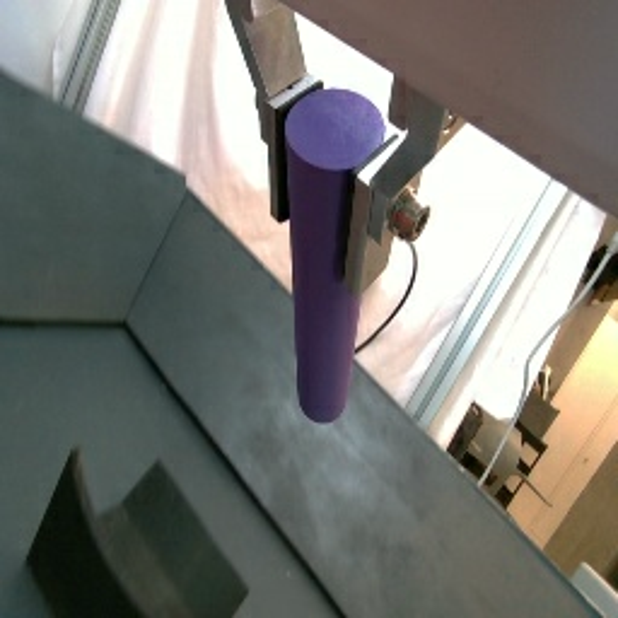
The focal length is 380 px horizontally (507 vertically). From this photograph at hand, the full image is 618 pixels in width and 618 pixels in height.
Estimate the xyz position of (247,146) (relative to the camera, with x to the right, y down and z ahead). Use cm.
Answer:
(-10.2, -23.5, 71.2)

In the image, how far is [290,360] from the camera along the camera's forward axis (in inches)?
20.96

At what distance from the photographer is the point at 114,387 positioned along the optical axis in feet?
1.432

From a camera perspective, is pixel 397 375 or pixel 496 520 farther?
pixel 397 375

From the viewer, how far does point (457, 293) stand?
585 millimetres

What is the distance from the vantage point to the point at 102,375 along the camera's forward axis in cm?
43.8

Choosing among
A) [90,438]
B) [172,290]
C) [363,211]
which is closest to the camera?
[363,211]

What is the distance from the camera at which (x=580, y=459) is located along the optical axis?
11.067ft

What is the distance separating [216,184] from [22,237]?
0.373 m

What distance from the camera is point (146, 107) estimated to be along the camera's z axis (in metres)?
0.832

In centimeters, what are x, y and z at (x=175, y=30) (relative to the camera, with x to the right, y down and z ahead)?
(-27.5, -46.0, 81.6)

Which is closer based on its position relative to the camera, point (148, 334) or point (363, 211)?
point (363, 211)

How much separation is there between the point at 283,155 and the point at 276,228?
55.8 cm

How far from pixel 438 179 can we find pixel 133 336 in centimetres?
49.7

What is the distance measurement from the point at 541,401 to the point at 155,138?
376.0 cm

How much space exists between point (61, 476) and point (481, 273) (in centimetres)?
54.5

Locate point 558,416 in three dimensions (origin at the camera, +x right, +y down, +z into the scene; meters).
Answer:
(2.392, 0.731, 3.480)

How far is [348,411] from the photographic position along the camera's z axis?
0.507 meters

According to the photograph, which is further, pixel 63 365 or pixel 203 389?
pixel 203 389

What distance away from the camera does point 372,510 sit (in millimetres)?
452

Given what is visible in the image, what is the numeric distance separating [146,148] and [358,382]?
613mm

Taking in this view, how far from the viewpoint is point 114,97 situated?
869 mm

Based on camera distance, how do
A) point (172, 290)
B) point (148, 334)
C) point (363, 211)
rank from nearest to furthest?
point (363, 211) < point (148, 334) < point (172, 290)
